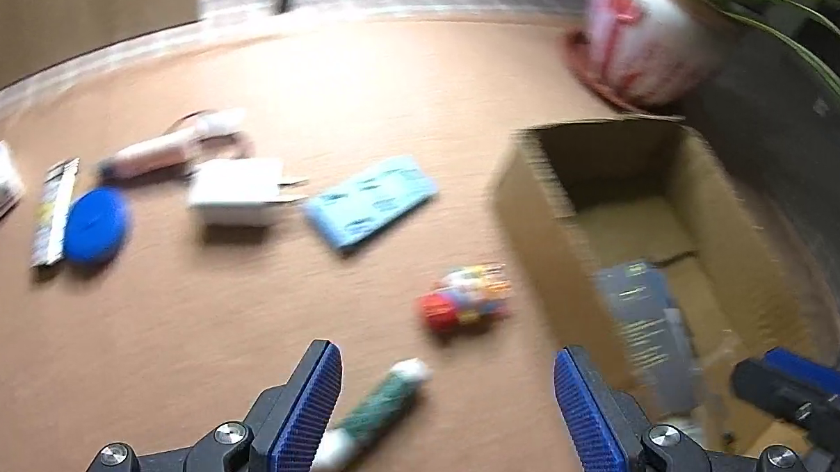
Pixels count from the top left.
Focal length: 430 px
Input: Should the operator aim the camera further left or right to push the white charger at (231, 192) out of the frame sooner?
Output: Right.
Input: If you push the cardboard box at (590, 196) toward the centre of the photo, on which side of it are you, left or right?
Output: Right.
